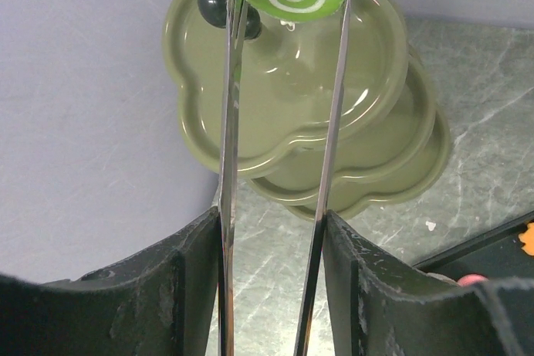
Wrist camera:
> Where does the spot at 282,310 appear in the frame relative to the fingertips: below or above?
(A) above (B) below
(B)
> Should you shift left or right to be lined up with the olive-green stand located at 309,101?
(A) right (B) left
(A)
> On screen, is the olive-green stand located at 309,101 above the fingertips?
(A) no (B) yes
(B)
